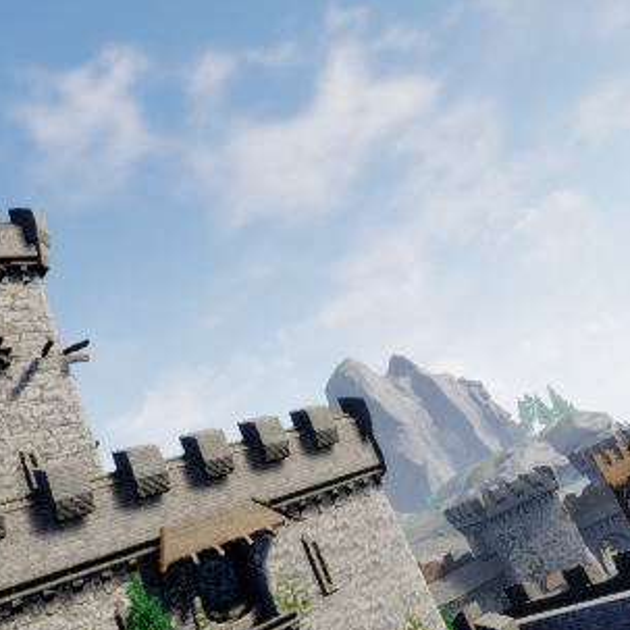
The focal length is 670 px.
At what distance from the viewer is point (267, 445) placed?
28.2 metres

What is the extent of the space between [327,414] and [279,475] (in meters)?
4.09

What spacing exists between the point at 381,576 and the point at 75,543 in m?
13.7

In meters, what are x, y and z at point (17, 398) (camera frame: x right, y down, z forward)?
(-13.45, 3.91, 29.79)

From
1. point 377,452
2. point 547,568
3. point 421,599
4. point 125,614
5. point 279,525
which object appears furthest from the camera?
point 547,568

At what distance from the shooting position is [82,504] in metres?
22.6

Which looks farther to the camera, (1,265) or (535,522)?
(535,522)

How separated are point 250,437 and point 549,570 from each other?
200 ft

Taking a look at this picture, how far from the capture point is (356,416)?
32704 millimetres

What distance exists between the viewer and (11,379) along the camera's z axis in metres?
30.1

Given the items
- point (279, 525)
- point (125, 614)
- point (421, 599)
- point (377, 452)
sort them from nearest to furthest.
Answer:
point (125, 614) → point (279, 525) → point (421, 599) → point (377, 452)

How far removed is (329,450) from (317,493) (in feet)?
7.84

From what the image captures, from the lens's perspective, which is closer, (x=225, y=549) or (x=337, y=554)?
(x=225, y=549)

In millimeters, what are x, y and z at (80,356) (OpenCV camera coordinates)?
(-11976, 2292, 33704)

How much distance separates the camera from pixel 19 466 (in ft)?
92.5

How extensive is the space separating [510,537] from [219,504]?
60.4m

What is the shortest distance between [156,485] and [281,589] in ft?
21.9

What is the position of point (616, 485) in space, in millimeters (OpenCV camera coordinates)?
(20895, 12066, 45491)

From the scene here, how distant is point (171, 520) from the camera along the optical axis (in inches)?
965

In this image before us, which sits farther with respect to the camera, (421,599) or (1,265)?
(1,265)

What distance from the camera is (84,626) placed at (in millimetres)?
21269

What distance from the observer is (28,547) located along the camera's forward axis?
2128cm

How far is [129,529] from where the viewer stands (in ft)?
77.0
